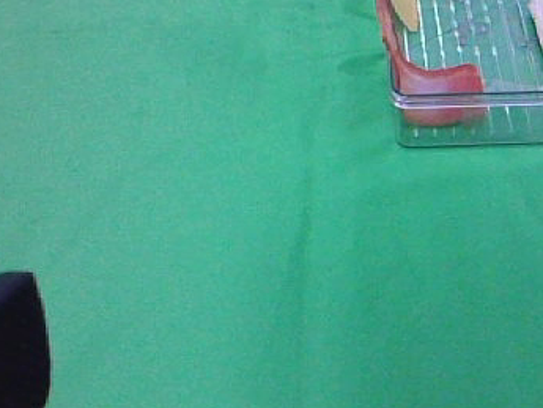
Q1. Figure out whether the surface at (x=227, y=323) or the surface at (x=254, y=139) is nearer the camera.
A1. surface at (x=227, y=323)

Q2. Figure out whether the surface at (x=125, y=336) or the surface at (x=92, y=43) is nearer the camera.
A2. surface at (x=125, y=336)

Q3. What's the distance to the surface at (x=521, y=60) from the camera position? [millimetres] Just the number.
A3. 466

Q4. depth of the surface at (x=159, y=243)
[millimetres] Just the number.
A4. 422

